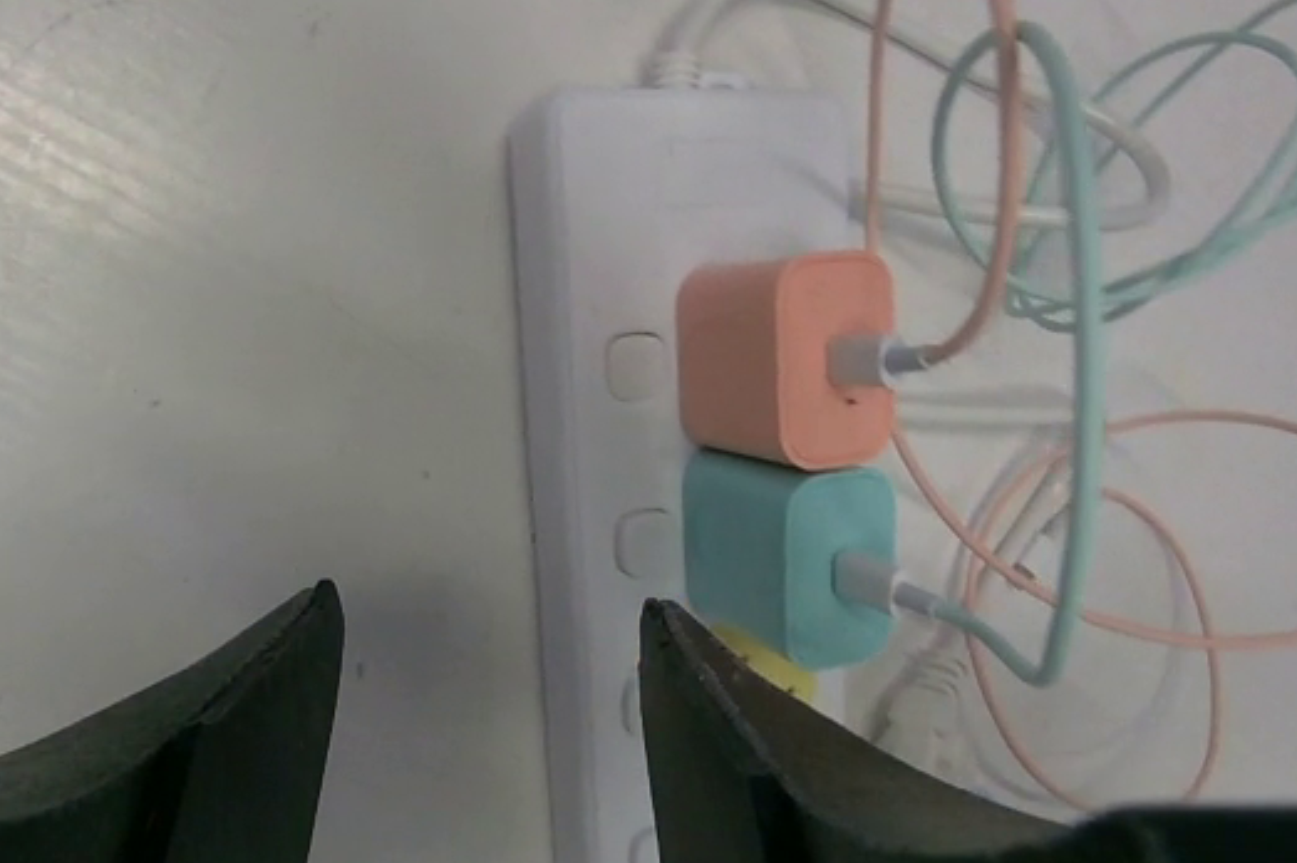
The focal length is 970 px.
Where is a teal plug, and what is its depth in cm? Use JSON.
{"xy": [770, 529], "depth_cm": 19.9}
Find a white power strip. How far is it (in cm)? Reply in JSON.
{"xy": [643, 184], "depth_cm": 21.5}
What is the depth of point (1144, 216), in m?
0.334
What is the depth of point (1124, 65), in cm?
32.0
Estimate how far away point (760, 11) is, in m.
0.258
